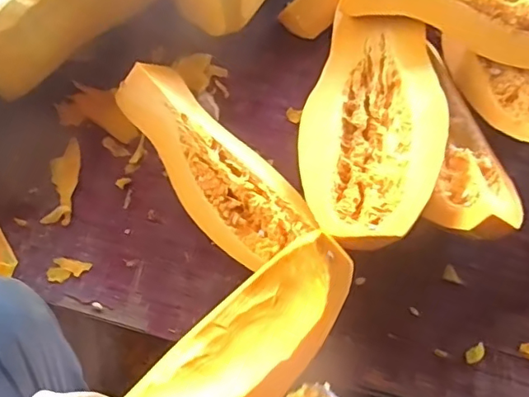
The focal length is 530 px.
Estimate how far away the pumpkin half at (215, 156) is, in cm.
60.0
